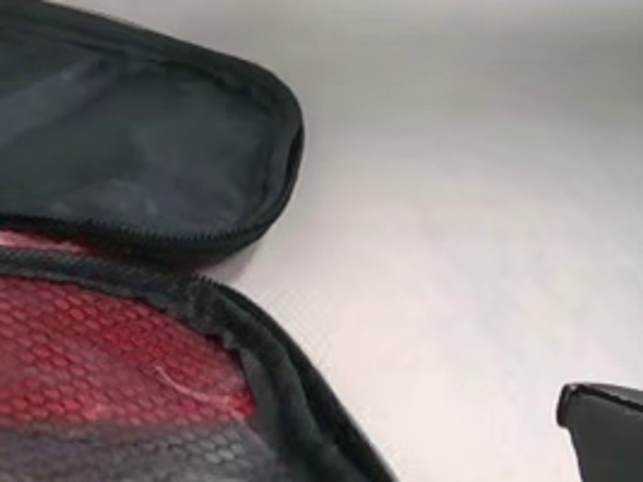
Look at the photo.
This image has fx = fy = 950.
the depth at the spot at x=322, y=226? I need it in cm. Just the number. 26.1
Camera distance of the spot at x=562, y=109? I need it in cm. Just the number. 32.3
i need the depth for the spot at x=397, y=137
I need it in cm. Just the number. 30.0
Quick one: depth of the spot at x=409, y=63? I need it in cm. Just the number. 33.9
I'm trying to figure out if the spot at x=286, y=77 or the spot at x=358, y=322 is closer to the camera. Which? spot at x=358, y=322
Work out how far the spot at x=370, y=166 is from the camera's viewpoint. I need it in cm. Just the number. 28.6
